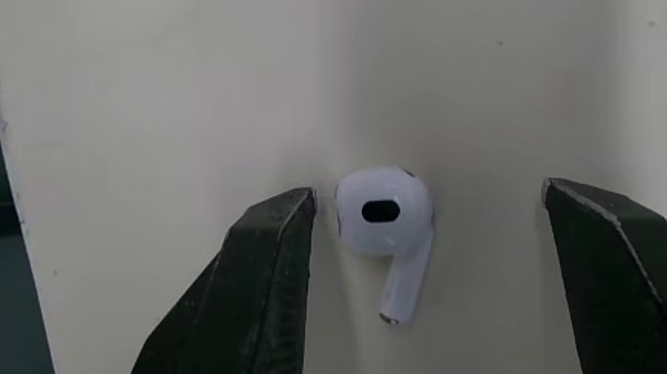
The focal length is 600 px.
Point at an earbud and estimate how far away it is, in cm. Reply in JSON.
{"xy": [384, 203], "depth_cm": 10.3}
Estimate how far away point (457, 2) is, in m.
0.101
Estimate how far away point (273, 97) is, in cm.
10.3
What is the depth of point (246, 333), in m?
0.066
